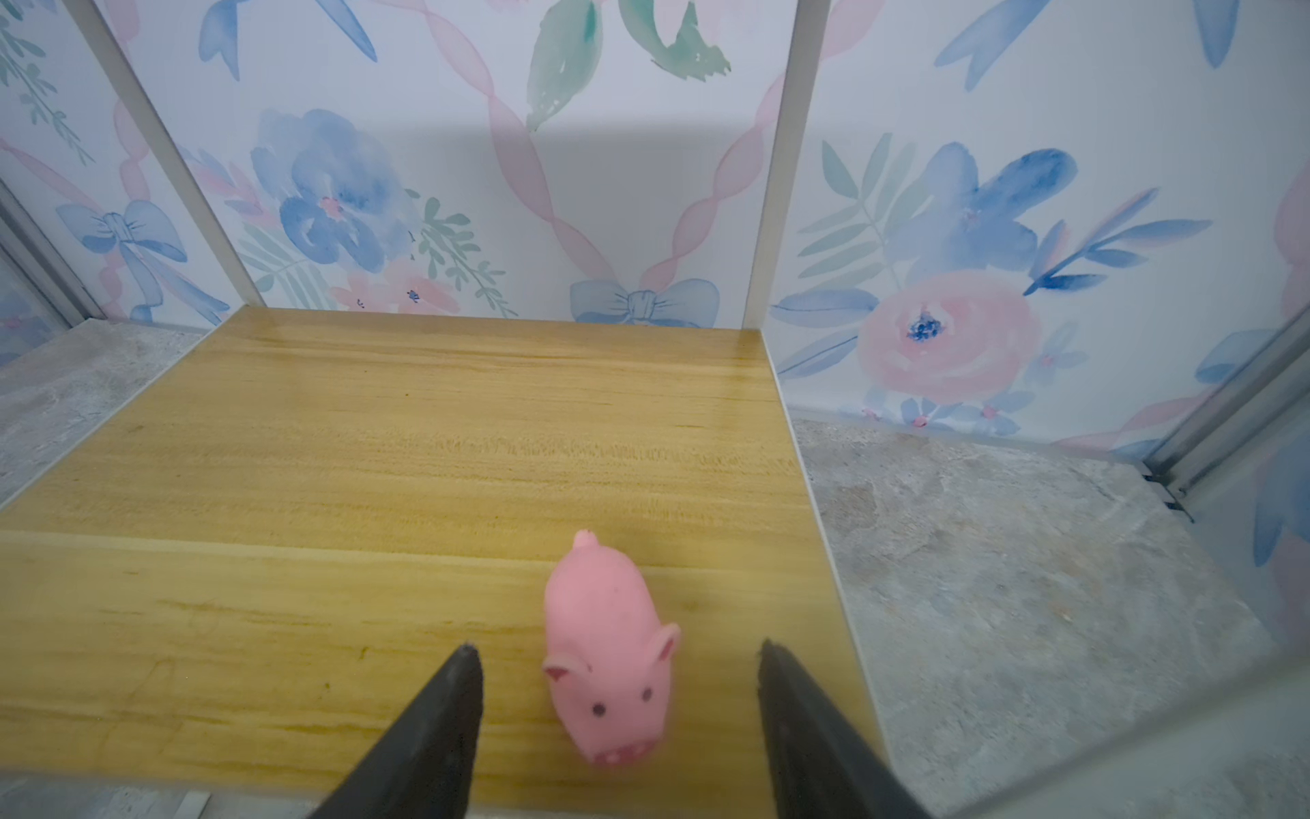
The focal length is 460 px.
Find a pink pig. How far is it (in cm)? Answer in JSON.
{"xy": [607, 667], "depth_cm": 10.4}
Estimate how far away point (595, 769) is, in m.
0.113
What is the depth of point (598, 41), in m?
0.324
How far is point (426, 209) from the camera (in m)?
0.423
